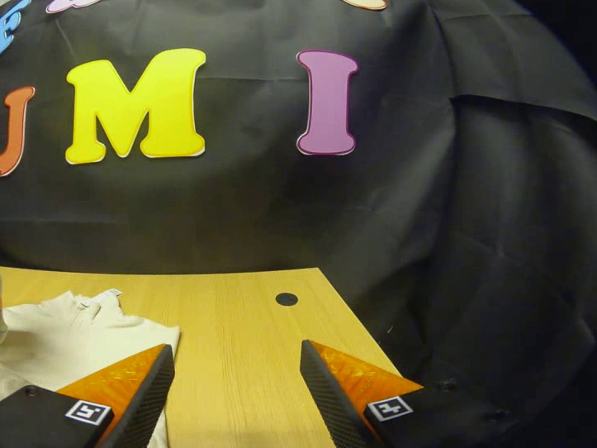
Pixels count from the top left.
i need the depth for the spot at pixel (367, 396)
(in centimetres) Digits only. 8
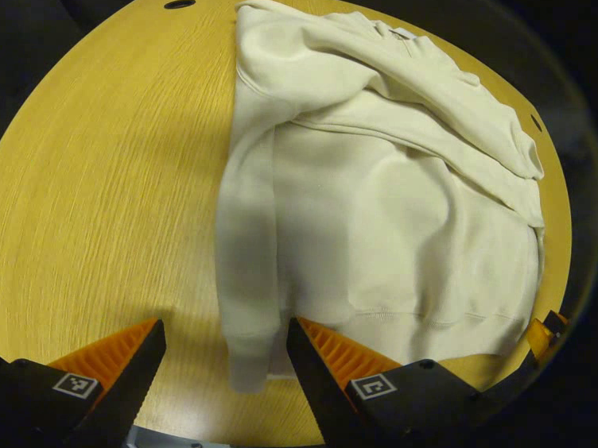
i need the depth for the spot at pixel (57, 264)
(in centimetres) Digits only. 12
